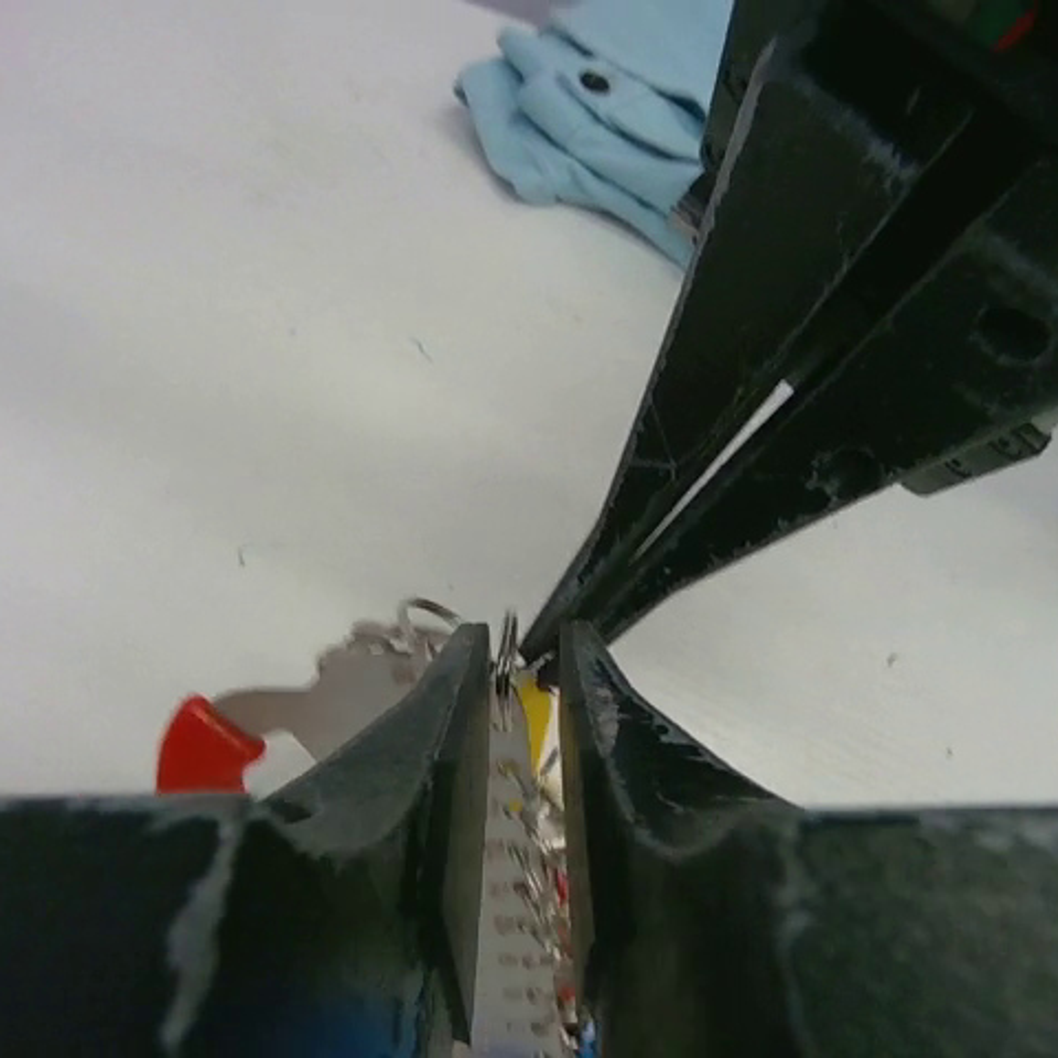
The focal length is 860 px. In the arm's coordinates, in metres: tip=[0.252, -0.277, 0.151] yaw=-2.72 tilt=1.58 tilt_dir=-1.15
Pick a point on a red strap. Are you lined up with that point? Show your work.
Red strap: pixel (201, 750)
Where the gripper would land, going straight down: (473, 890)
Error right in the image ≈ -0.063 m
Error up in the image ≈ 0.000 m
Image right, in the arm's axes = (cos(yaw), sin(yaw)) = (cos(-2.72), sin(-2.72)) = (-0.912, -0.409)
Image up, in the arm's axes = (-sin(yaw), cos(yaw)) = (0.409, -0.912)
Move = error right × image right + error up × image up = -0.063 × (-0.912, -0.409) + 0.000 × (0.409, -0.912) = (0.057, 0.026) m
Goal = tip + move = (0.252, -0.277) + (0.057, 0.026) = (0.309, -0.251) m
Length of the move = √(0.057² + 0.026²) = 0.063 m
Lined up (within 0.02 m)? 0.063 ≥ 0.02, so no
